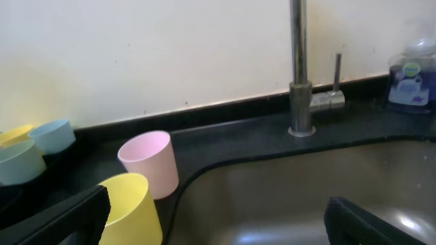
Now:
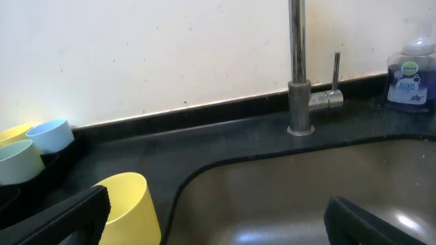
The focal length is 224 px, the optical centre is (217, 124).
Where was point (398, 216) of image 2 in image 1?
[399, 217]
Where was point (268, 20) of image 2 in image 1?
[269, 21]
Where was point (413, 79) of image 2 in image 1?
[414, 80]
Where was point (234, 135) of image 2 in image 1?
[235, 135]
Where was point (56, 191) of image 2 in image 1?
[58, 192]
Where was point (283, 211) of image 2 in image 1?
[284, 212]
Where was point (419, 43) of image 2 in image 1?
[420, 44]
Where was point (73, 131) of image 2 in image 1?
[74, 131]
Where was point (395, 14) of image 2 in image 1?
[396, 15]
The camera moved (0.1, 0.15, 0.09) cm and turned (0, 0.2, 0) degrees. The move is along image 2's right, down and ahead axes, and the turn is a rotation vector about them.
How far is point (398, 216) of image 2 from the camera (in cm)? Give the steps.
Same point in image 1: (399, 217)
Lens distortion: small
Corrected for the turn = (399, 217) rotated by (0, -0.2, 0) degrees = (398, 217)
Parallax in y = 217 − 216 = 1 px, too small to triangulate
Estimated depth ≈ 39.1 cm
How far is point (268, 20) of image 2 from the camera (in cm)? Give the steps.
Same point in image 1: (269, 21)
Lens distortion: small
Corrected for the turn = (269, 21) rotated by (0, -0.2, 0) degrees = (268, 21)
Parallax in y = 21 − 20 = 1 px, too small to triangulate
Estimated depth ≈ 43.3 cm
